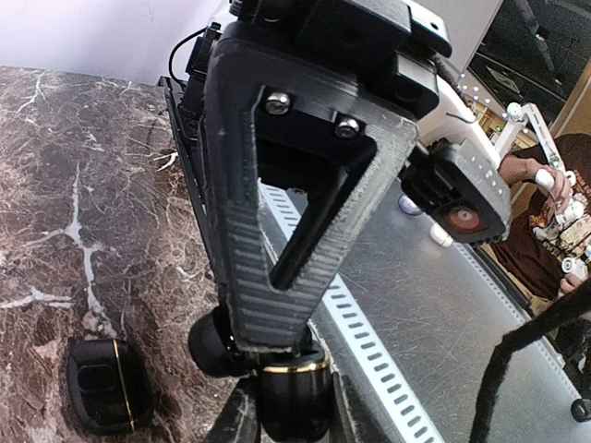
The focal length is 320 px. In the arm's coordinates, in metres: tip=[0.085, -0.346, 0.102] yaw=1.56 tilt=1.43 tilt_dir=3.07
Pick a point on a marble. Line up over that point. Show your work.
Marble: at (103, 258)
Where the gripper would land: (295, 390)
Offset right in the image ≈ -0.111 m
Offset up in the image ≈ 0.108 m
Image right, in the arm's axes = (cos(yaw), sin(yaw)) = (cos(1.56), sin(1.56)) = (0.011, 1.000)
Image up, in the arm's axes = (-sin(yaw), cos(yaw)) = (-1.000, 0.011)
Move = offset right · image right + offset up · image up = -0.111 · (0.011, 1.000) + 0.108 · (-1.000, 0.011) = (-0.109, -0.110) m
Goal = tip + move = (0.085, -0.346) + (-0.109, -0.110) = (-0.024, -0.456) m
Distance to move = √((-0.109)² + (-0.110)²) = 0.155 m
Lined up to begin with (within 0.02 m)? 0.155 ≥ 0.02, so no
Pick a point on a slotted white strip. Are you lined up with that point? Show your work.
Slotted white strip: at (401, 403)
Where the gripper would land: (295, 390)
Offset right in the image ≈ 0.134 m
Offset up in the image ≈ 0.051 m, ignoring height (the point only appears below the landing spot because of the viewpoint)
Image right, in the arm's axes = (cos(yaw), sin(yaw)) = (cos(1.56), sin(1.56)) = (0.011, 1.000)
Image up, in the arm's axes = (-sin(yaw), cos(yaw)) = (-1.000, 0.011)
Move = offset right · image right + offset up · image up = 0.134 · (0.011, 1.000) + 0.051 · (-1.000, 0.011) = (-0.050, 0.135) m
Goal = tip + move = (0.085, -0.346) + (-0.050, 0.135) = (0.035, -0.211) m
Distance to move = √((-0.050)² + 0.135²) = 0.144 m
Lined up (within 0.02 m)? 0.144 ≥ 0.02, so no
